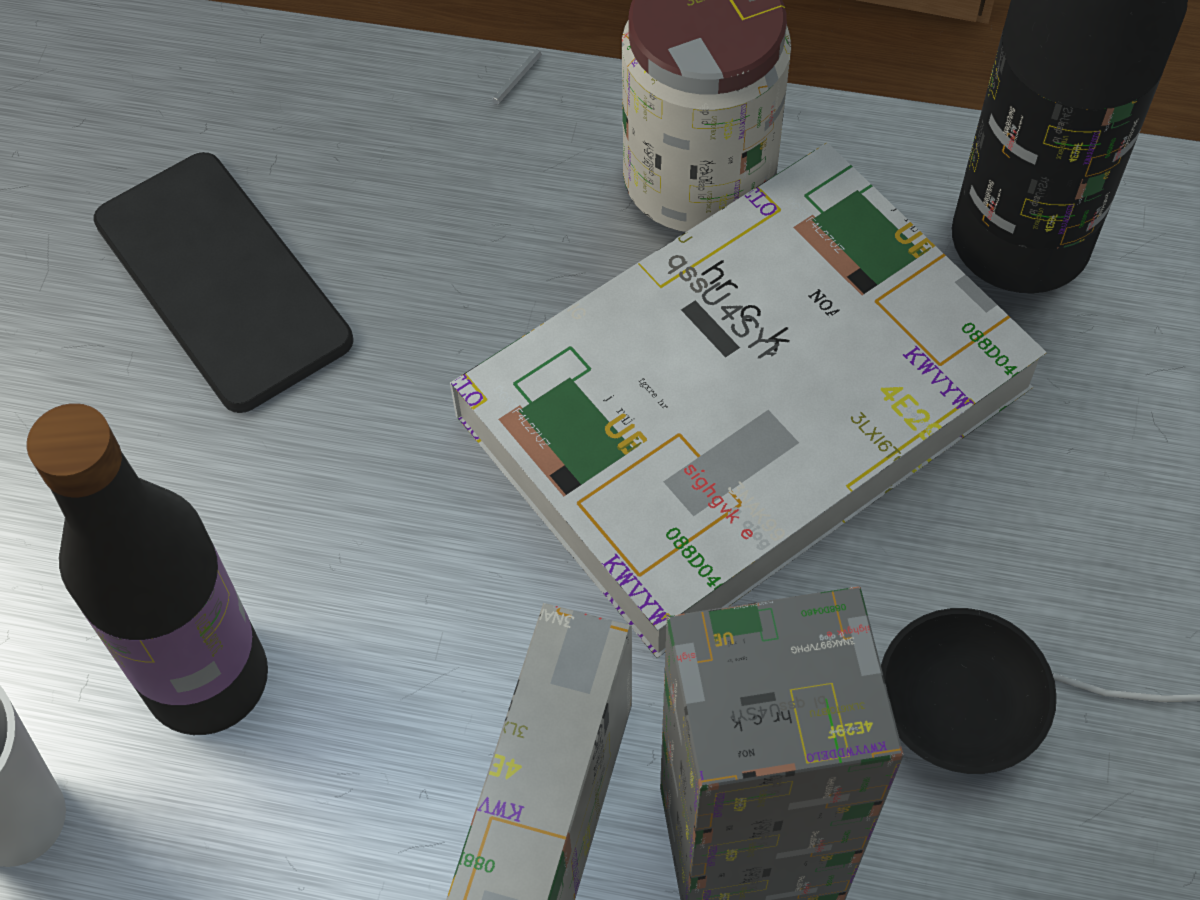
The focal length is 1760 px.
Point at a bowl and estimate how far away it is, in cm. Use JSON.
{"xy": [969, 690], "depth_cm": 82.4}
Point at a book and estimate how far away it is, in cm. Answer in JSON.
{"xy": [744, 391], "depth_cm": 86.9}
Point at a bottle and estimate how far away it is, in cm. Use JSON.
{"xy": [148, 578], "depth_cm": 69.3}
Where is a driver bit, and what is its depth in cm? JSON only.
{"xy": [516, 76], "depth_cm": 100.7}
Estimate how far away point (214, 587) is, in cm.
73.5
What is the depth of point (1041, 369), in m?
0.912
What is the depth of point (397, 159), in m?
0.986
